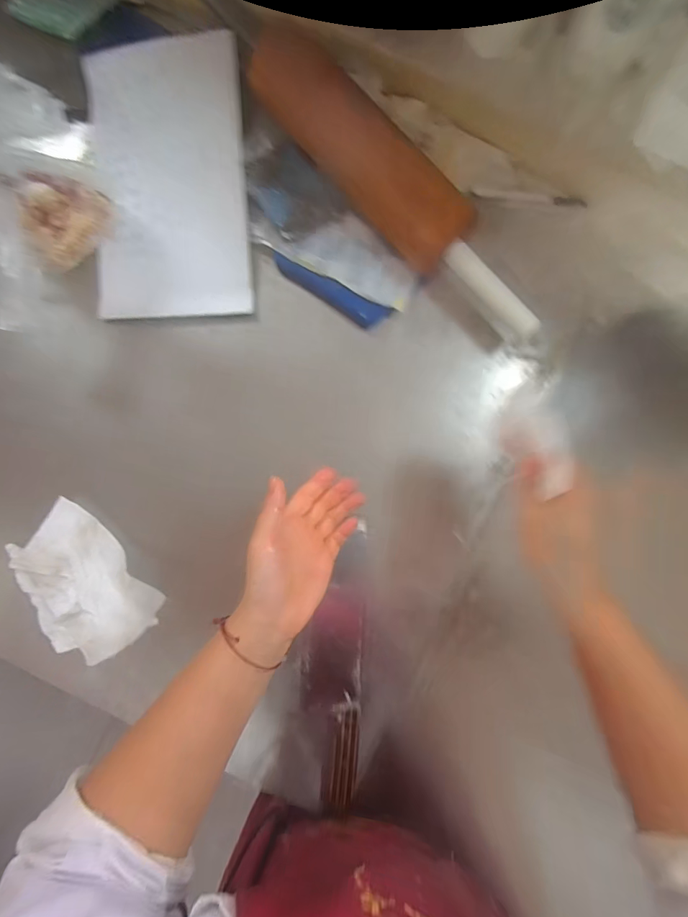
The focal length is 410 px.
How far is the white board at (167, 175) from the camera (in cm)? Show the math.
Opposite edges: (160, 37), (180, 318)
Physical span: about 31.5 cm
Span in the image = sqrt((180 - 160)^2 + (318 - 37)^2) = 282 px
Depth = focal length * physical span / span in the image = 410 * 31.5 / 282 = 45.8 cm
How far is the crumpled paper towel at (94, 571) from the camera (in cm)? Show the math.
Opposite edges: (54, 502), (157, 624)
Physical span: about 17.9 cm
Span in the image = sqrt((157 - 54)^2 + (624 - 502)^2) = 160 px
Depth = focal length * physical span / span in the image = 410 * 17.9 / 160 = 45.9 cm
